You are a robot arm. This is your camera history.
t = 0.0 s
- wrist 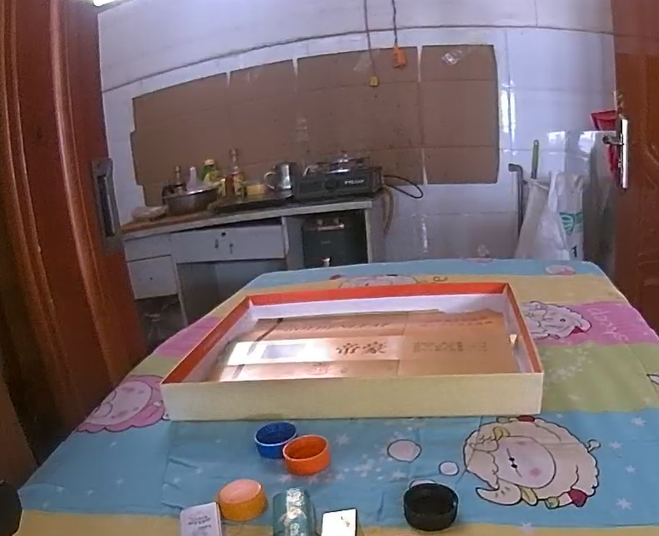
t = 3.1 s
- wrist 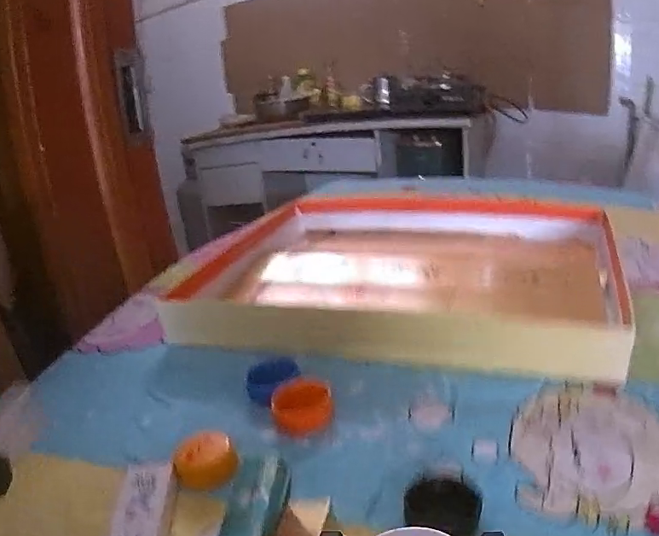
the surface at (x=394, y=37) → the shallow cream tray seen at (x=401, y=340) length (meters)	2.21
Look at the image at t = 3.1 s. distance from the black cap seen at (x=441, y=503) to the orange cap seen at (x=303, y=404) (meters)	0.10
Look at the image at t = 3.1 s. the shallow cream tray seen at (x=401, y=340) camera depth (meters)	0.28
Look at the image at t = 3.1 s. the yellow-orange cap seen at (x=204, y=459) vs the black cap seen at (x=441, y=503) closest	black cap
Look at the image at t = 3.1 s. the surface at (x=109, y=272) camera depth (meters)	0.45
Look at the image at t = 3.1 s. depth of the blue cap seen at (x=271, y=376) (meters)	0.28
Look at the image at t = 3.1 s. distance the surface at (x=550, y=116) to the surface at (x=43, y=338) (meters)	2.09
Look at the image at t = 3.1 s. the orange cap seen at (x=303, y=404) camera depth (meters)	0.26
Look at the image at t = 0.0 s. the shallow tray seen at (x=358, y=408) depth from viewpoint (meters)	0.37
